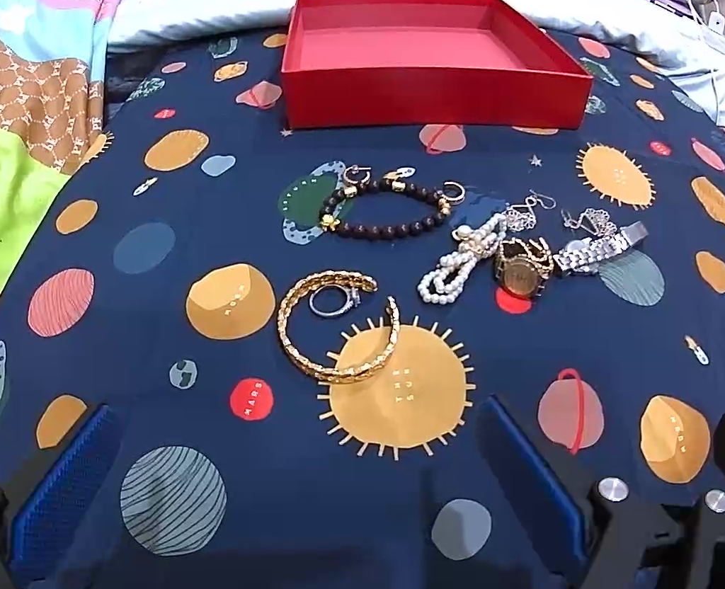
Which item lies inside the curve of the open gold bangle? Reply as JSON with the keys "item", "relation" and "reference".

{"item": "silver ring", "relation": "inside", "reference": "gold bangle"}

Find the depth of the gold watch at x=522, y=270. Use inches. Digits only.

8.3

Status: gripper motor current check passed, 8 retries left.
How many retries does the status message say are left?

There are 8 retries left.

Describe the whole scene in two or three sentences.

Several pieces of jewellery are spread out on a dark blue cloth printed with planets and suns. An open red box sits behind them. The two jaws of a gripper show at the bottom corners of the view.

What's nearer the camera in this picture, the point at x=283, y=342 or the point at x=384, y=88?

point at x=283, y=342

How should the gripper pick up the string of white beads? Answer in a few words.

Gently, with a light pinch.

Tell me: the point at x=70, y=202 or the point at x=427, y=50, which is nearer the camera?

point at x=70, y=202

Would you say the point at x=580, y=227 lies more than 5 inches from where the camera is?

yes

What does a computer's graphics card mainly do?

It produces the images that are shown on the screen.

